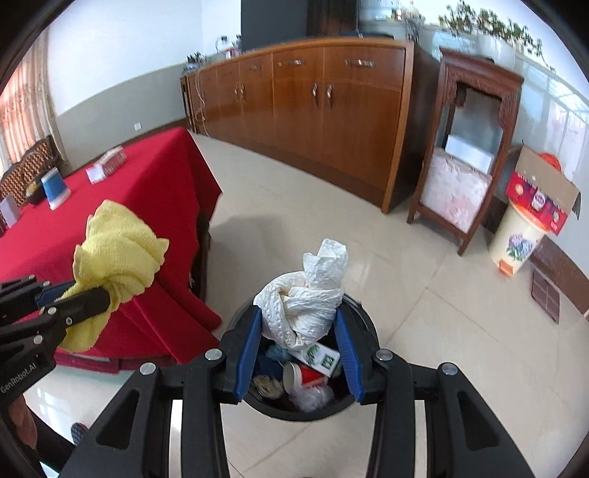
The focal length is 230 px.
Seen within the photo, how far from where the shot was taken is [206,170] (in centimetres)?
67.9

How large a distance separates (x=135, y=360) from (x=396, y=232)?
1.007 meters

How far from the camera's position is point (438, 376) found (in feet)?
0.206

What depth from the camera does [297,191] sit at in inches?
43.72

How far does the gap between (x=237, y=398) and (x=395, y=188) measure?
0.995m

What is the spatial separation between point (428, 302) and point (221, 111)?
75.74 inches

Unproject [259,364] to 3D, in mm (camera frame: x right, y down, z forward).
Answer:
(-82, 239, 442)

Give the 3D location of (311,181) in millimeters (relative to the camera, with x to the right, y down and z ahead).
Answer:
(80, -393, 1182)

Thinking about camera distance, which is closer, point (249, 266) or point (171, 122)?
point (249, 266)

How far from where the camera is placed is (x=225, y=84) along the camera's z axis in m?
1.291

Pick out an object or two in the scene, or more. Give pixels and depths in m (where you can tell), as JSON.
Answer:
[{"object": "black trash bin", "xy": [370, 331]}, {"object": "crumpled white plastic bag", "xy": [306, 298], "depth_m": 0.111}]

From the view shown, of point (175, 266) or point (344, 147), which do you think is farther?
point (344, 147)

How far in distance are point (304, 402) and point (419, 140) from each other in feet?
3.478

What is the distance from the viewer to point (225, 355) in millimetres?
79

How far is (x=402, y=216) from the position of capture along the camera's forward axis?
3.143 feet

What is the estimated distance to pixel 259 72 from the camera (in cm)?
101.6

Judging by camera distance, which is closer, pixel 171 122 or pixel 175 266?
pixel 175 266

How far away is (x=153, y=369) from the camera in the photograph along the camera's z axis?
0.208ft
